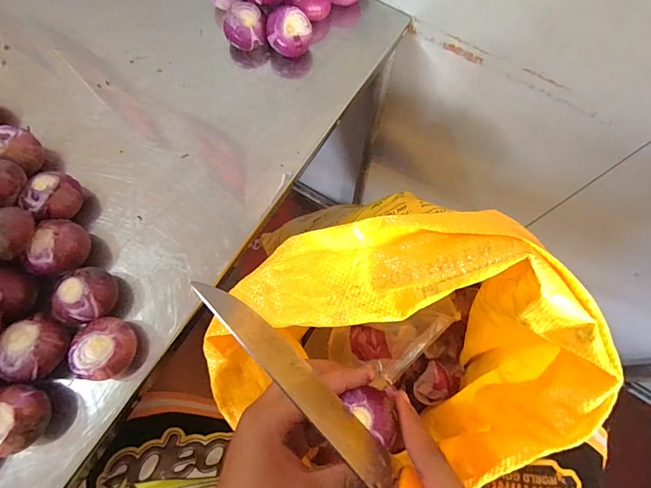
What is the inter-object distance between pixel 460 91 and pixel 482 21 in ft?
0.390

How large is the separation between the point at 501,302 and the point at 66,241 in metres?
0.394

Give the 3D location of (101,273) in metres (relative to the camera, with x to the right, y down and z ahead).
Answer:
(-0.211, 0.027, 0.376)

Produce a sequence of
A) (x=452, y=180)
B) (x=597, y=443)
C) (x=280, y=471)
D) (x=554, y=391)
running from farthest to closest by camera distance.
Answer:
(x=452, y=180), (x=597, y=443), (x=554, y=391), (x=280, y=471)

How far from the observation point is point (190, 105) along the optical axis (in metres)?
0.462

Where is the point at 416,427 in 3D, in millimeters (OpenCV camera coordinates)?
(66, 133, 288)

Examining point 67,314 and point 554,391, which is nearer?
point 554,391

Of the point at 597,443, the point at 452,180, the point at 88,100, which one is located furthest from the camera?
the point at 452,180

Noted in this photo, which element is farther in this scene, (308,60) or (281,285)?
(308,60)

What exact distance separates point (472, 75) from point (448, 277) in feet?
1.282

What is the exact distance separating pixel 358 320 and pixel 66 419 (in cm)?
28.6

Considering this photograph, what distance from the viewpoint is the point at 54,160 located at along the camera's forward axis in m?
0.442

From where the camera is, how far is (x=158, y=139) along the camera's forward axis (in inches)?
17.66

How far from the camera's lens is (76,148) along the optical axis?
0.457m

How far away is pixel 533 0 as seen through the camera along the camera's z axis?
0.419m

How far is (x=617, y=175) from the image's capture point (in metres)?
0.551

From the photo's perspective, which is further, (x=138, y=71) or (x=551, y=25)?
(x=138, y=71)

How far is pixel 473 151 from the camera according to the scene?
0.673m

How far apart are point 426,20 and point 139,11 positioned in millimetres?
378

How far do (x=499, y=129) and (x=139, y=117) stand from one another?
0.508 meters

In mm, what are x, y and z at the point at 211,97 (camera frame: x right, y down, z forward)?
(-137, -176, 468)

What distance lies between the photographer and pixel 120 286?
39.6 cm

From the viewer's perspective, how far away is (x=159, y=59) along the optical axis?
486mm
